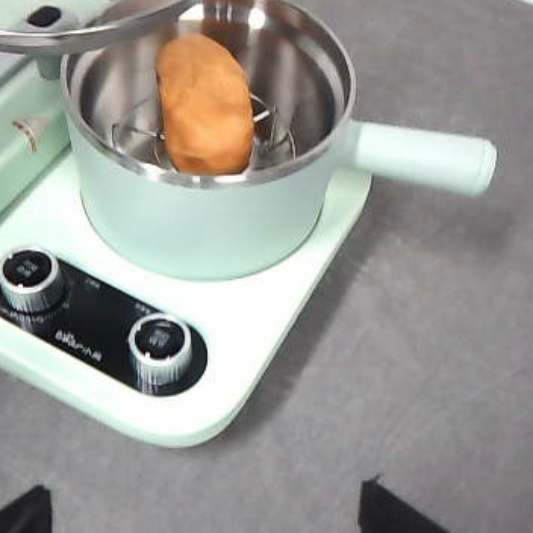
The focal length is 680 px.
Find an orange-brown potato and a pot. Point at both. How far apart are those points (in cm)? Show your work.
Orange-brown potato: pixel (206, 105), depth ≈ 35.6 cm
Pot: pixel (208, 209), depth ≈ 34.5 cm
Gap in the image plane ≈ 5.6 cm
Depth gap = 35.6 − 34.5 = 1.1 cm
Straight-line distance = √(gap in the image plane² + depth gap²) = √(5.6² + 1.1²) = 5.7 cm
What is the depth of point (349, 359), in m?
0.441
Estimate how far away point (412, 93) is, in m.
0.572
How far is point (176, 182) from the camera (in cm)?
33.1
